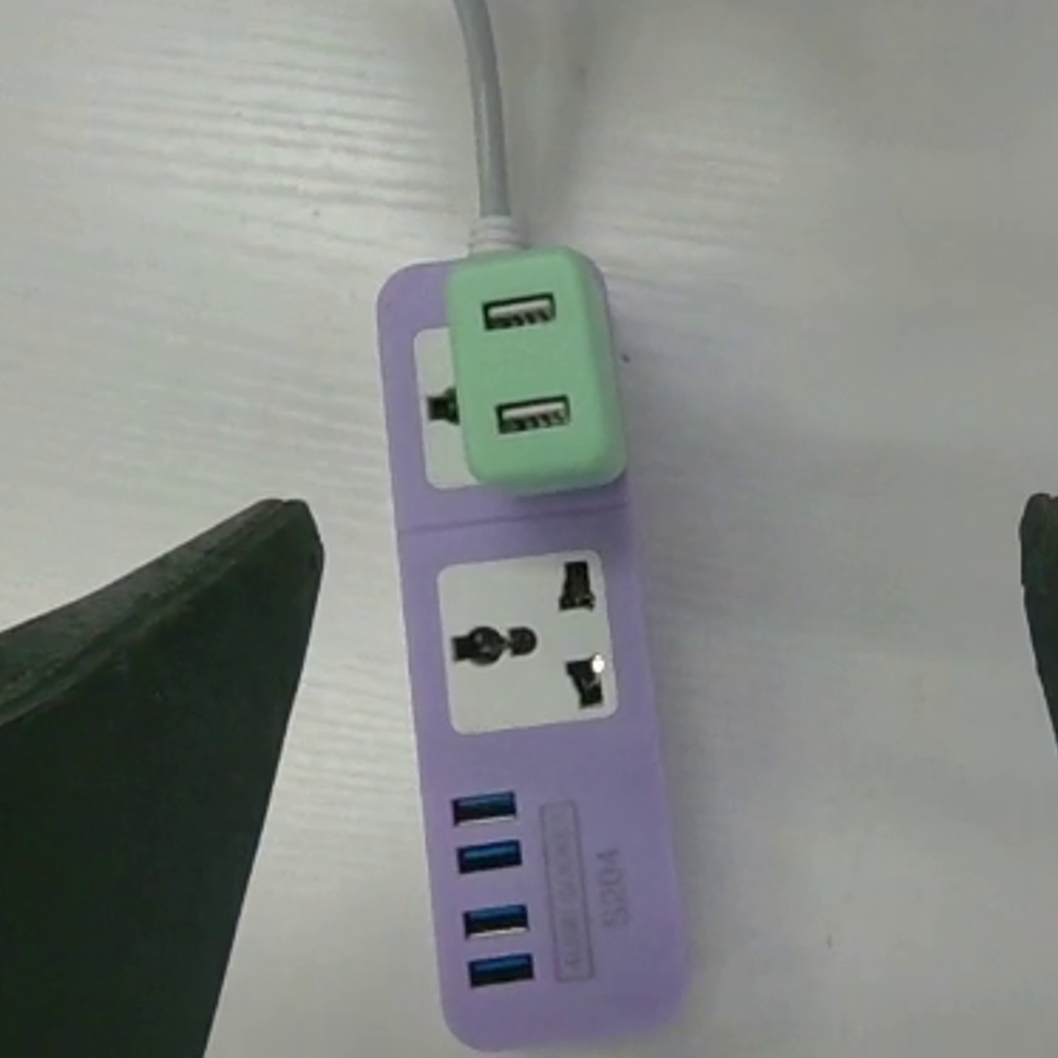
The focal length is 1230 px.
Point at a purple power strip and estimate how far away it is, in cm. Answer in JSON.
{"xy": [560, 923], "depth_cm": 24.1}
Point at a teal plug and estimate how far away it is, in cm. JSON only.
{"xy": [526, 293], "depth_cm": 21.1}
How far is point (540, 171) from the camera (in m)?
0.293
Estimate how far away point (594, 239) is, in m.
0.291
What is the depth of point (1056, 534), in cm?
13.6
